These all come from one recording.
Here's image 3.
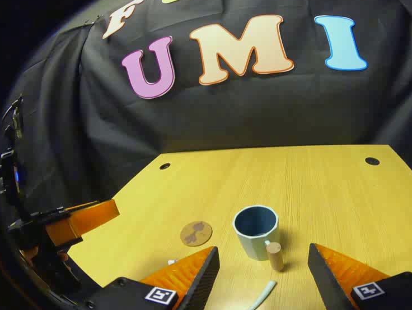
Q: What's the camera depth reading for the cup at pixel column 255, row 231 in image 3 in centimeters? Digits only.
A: 32.8
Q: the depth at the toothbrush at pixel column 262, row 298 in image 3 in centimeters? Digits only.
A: 19.8
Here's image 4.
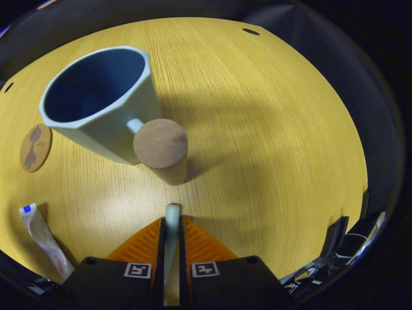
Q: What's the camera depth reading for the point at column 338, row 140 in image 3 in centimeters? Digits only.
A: 59.7
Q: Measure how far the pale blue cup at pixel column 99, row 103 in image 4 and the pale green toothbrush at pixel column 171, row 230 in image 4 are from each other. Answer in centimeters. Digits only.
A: 15.5
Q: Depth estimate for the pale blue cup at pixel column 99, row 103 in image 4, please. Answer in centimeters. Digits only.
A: 11.3
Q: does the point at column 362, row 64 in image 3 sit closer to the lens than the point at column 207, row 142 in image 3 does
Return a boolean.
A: True
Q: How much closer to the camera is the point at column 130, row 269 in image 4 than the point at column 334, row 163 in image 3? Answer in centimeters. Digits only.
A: 42.3
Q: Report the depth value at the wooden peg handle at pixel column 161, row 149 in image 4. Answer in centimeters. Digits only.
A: 5.6
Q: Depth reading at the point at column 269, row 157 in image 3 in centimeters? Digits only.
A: 64.4
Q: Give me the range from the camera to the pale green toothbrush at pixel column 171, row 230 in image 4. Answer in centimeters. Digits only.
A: 12.6
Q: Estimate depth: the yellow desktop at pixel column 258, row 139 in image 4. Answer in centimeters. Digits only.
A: 18.1
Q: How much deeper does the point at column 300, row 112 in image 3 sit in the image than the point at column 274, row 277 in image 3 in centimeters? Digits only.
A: 38.3
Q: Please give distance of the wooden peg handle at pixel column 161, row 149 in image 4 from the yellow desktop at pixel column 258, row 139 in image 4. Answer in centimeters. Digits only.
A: 15.1
